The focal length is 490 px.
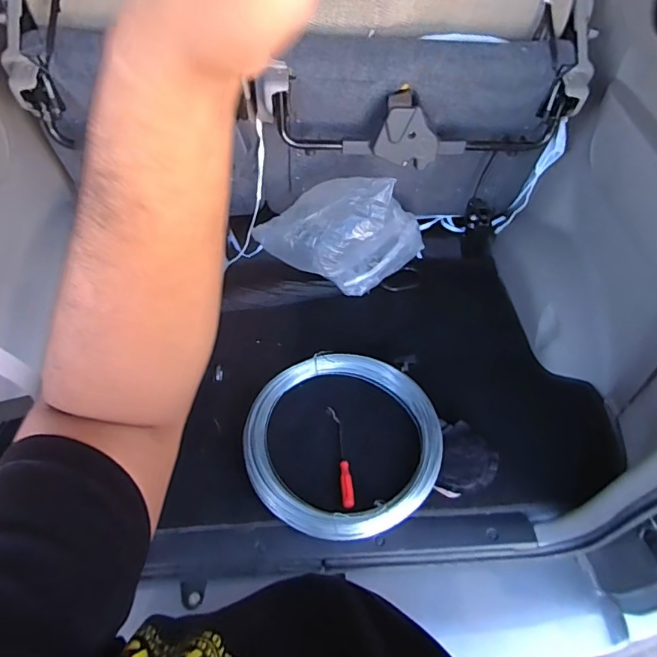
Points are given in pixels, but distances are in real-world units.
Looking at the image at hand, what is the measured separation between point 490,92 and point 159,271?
3.532 ft

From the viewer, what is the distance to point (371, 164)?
4.263 ft

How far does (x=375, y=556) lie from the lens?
0.965 metres

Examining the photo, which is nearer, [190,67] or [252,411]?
[190,67]

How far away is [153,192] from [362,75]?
3.268ft

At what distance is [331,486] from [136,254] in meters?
0.843

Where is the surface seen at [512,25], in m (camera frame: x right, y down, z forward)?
(0.409, -0.672, 1.084)

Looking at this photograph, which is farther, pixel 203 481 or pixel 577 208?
pixel 577 208

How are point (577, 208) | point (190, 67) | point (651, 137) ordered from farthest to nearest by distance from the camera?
1. point (577, 208)
2. point (651, 137)
3. point (190, 67)

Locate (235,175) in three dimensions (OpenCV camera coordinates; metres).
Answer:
(-0.242, -0.398, 1.276)

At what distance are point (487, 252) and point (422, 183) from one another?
29.9cm

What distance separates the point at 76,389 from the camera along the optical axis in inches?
11.00

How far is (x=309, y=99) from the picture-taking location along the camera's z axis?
1.083 metres

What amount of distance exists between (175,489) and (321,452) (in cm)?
30.5

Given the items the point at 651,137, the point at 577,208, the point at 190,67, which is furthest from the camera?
the point at 577,208

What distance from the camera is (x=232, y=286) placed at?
4.314 feet

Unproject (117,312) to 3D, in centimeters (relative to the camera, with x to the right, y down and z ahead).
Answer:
(-10.7, -0.8, 24.8)

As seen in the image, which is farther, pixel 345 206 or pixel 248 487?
pixel 345 206

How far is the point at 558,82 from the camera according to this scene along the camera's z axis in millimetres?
1040

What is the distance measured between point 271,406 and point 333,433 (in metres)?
0.150

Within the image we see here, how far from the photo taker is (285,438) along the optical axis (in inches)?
41.54

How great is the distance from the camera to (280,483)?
988mm

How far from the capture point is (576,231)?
1.217 metres
